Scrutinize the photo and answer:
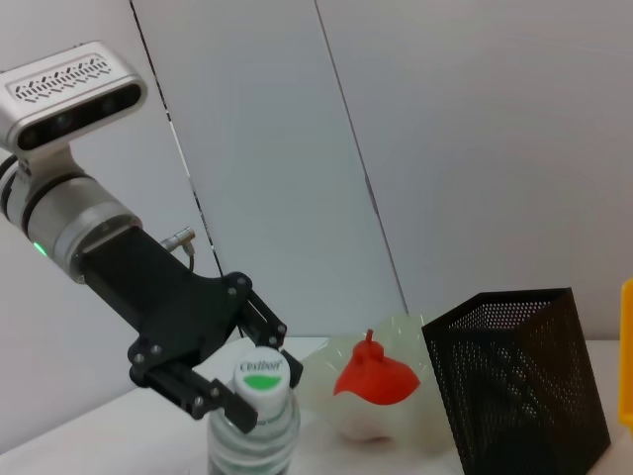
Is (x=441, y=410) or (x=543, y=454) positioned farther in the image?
(x=441, y=410)

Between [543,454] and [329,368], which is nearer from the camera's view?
[543,454]

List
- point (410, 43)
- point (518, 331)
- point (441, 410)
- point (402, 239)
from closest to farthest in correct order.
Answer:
point (518, 331) → point (441, 410) → point (410, 43) → point (402, 239)

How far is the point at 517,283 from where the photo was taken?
625 millimetres

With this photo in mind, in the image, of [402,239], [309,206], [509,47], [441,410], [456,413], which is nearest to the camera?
[456,413]

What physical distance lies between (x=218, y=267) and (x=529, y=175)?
0.611 metres

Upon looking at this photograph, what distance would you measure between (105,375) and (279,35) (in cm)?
56.2

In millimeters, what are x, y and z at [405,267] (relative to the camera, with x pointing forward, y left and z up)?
(732, -100, -35)

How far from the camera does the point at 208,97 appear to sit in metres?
0.921

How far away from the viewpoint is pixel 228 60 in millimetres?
857

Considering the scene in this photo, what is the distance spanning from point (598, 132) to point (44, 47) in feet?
2.561

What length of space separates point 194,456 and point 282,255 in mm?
368

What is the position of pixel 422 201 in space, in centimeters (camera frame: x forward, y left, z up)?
(68.2, -11.4, 4.3)

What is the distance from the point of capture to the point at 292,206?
85.4cm

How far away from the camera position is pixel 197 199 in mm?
1031

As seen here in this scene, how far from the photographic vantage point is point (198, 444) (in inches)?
24.53

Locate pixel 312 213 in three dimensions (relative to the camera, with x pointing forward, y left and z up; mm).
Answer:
(827, 15, 36)

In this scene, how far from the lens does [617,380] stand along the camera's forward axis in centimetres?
48.2

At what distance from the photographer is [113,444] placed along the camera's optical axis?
2.313 feet

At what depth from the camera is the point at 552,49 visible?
530mm

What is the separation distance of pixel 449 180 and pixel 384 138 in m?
0.097

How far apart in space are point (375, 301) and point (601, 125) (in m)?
0.365

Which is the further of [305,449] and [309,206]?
[309,206]
